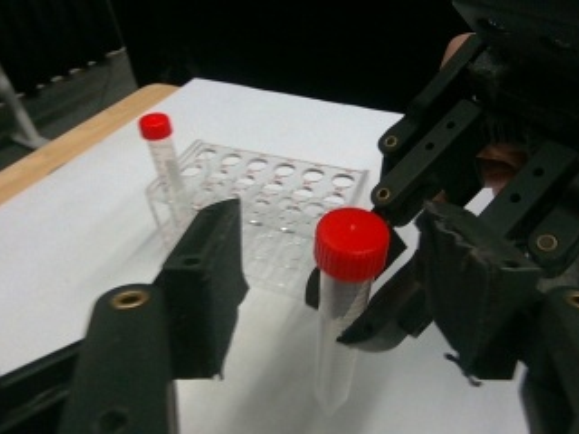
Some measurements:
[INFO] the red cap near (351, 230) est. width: 0.8 inches
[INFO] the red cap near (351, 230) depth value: 4.4 inches
